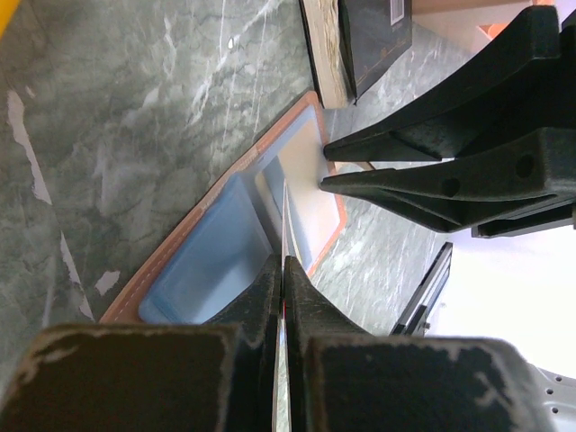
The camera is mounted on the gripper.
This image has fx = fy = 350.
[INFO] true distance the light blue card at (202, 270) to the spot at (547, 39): 6.1 inches.
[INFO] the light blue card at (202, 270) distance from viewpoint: 6.1 inches.
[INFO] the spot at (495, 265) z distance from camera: 26.4 inches.
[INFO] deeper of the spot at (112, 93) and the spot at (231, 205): The spot at (231, 205).
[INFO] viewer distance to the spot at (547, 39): 4.7 inches.
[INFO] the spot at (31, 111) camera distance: 3.7 inches.
